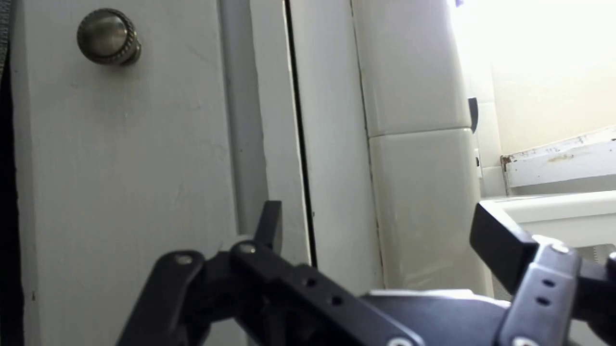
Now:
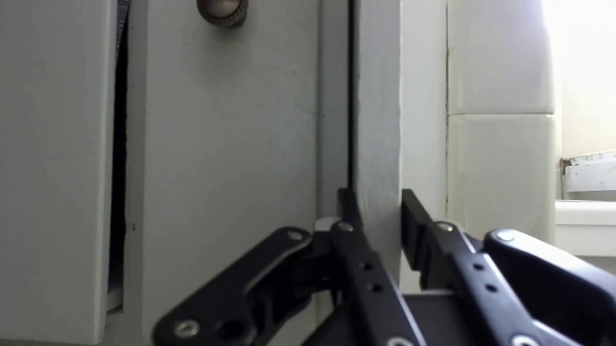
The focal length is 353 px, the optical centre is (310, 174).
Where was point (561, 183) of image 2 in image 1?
[504, 180]
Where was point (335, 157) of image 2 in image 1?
[255, 193]
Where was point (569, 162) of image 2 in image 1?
[508, 159]
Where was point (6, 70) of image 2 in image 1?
out of view
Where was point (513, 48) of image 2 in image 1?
[422, 65]
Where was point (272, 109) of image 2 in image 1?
[179, 149]
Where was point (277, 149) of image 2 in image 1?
[189, 191]
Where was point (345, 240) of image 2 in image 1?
on the gripper
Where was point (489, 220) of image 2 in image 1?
[420, 241]
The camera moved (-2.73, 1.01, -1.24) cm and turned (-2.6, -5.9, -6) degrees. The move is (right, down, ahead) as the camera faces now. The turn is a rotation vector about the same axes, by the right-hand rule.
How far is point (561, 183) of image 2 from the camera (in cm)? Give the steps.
In image 1: (504, 180)
Lens distortion: small
Corrected for the turn = (504, 180) rotated by (2.6, 5.9, 6) degrees = (553, 187)
Shift in x = 553 - 561 = -8 px, too small to triangulate
Depth: about 92.4 cm
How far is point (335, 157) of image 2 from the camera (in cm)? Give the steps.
In image 1: (255, 193)
Lens distortion: small
Corrected for the turn = (255, 193) rotated by (2.6, 5.9, 6) degrees = (291, 173)
Shift in x = 291 - 335 = -44 px
Pixels from centre = 291 - 310 = -19 px
Depth = (focal length * move right - pixels from centre * move ahead) / shift = (353 * (-2.73) - (-19) * (-1.24)) / (-44) = (-963.69 - 23.56) / (-44) = -987.25 / (-44) = 22.4 cm
